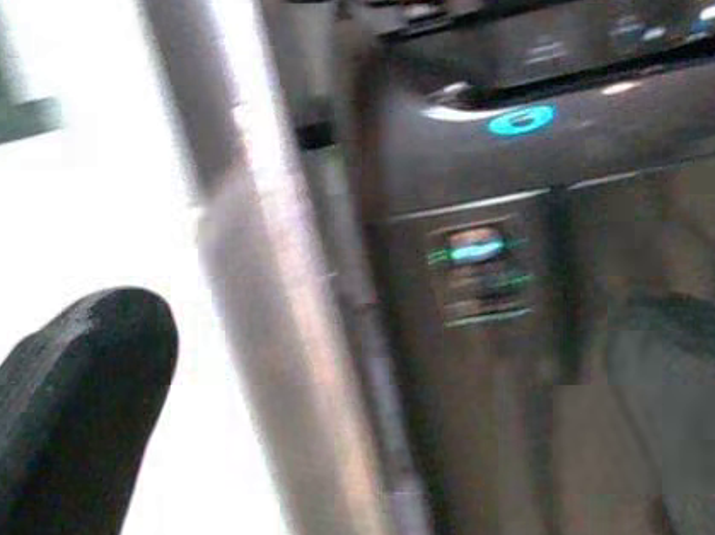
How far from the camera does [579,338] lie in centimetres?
37.7

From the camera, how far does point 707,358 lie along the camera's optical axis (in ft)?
0.261

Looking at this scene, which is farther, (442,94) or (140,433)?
(442,94)

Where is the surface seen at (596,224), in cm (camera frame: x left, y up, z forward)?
(-12.2, 2.2, 35.8)

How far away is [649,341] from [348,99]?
29.4 cm

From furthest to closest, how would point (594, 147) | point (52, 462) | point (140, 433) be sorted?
point (594, 147) > point (140, 433) > point (52, 462)

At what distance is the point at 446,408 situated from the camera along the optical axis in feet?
1.300

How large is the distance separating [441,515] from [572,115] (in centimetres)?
24.5

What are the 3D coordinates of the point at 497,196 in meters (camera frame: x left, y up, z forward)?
(-0.071, 0.036, 0.356)

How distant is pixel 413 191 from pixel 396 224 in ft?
0.063

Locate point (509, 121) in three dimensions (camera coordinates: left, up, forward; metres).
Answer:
(-0.076, 0.073, 0.346)

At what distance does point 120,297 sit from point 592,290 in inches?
12.56

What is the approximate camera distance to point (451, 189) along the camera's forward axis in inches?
14.05

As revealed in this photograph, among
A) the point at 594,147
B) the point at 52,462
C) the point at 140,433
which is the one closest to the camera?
the point at 52,462

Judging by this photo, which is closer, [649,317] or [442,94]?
[649,317]

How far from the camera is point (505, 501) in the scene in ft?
1.368

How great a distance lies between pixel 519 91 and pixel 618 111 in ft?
0.162

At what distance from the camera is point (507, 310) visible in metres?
0.374

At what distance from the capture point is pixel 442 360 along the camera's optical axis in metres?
0.386

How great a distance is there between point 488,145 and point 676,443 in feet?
0.910

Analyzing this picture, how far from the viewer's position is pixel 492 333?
1.244 ft

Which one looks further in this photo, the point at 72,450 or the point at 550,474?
the point at 550,474

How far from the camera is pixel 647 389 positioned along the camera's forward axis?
0.095 m
